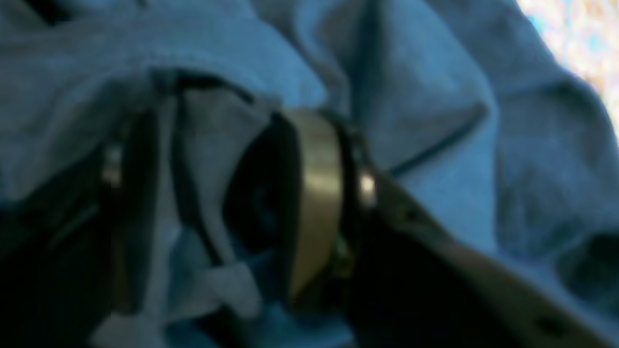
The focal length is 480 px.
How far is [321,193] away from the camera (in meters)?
0.089

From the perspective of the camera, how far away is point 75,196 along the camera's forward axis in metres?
0.078

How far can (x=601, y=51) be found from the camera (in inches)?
11.70

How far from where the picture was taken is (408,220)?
0.084 meters

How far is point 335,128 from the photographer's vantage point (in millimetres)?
97

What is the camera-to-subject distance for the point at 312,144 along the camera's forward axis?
92 millimetres

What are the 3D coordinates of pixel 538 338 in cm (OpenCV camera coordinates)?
(2.6, 1.9, 6.1)

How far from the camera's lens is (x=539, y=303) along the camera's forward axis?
0.221ft

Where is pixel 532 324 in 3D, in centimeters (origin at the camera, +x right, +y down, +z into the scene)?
(2.7, 1.8, 6.4)

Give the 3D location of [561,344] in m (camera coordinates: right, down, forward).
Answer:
(0.029, 0.020, 0.061)

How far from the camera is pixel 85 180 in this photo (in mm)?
82

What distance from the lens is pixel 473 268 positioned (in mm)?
72
